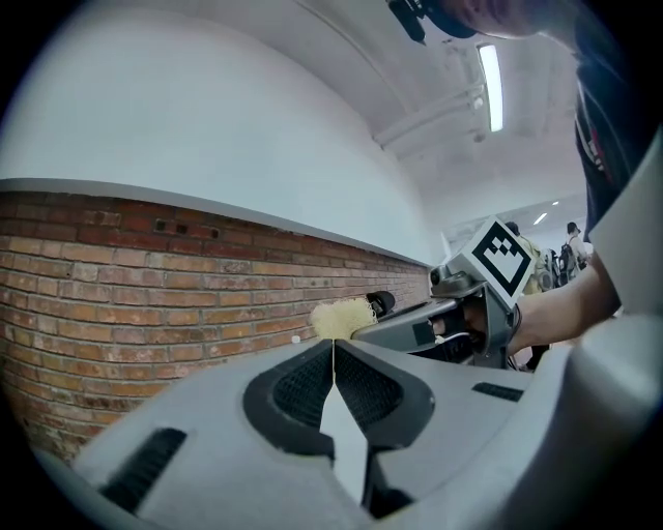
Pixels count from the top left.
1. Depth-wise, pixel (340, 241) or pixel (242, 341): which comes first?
pixel (242, 341)
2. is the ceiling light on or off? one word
On
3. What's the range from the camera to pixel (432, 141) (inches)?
69.3 in
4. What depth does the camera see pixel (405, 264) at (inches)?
70.8 in
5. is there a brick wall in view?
Yes, on the left side.
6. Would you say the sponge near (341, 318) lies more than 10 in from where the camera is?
no
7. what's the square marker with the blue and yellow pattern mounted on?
The marker is black and white; it's on the other gripper device.
